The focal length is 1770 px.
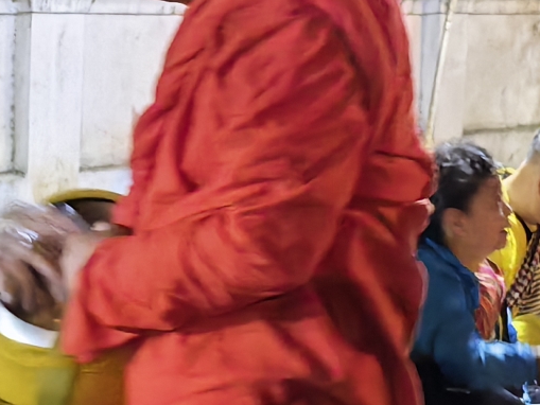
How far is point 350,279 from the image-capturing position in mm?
2340

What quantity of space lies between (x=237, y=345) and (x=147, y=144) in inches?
11.2

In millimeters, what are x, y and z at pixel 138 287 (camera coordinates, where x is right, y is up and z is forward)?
(-165, -107, 2241)

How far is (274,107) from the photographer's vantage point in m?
2.20

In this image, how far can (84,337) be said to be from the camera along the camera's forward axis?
7.69 feet

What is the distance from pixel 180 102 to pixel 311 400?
1.40ft

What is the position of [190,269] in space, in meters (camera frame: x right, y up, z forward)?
(-0.10, -0.08, 2.20)

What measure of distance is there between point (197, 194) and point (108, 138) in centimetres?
451

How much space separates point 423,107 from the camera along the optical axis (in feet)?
27.7

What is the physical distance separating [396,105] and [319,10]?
20 centimetres

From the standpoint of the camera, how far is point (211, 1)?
2287 mm

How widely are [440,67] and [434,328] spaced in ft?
13.0

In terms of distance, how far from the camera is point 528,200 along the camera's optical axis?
4.83 m

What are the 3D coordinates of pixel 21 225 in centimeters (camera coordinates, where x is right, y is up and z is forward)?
(-33, -3, 239)

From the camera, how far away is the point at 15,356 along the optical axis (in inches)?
109

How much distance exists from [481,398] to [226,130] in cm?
216

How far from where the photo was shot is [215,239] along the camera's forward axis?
218 cm

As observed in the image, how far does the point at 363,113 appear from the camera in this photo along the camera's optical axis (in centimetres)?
227
